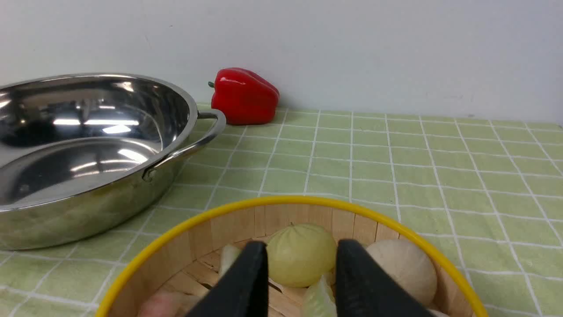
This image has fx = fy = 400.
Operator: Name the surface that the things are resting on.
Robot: A pale green tabletop with a grid of light lines
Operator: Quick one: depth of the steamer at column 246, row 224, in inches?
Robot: 11.2
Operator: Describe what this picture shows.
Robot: Dark gripper fingers reach over a round yellow-rimmed container holding cream and pale food-like items, with a shiny metal pot or bowl and a red bell pepper behind it on a pale green gridded tabletop.
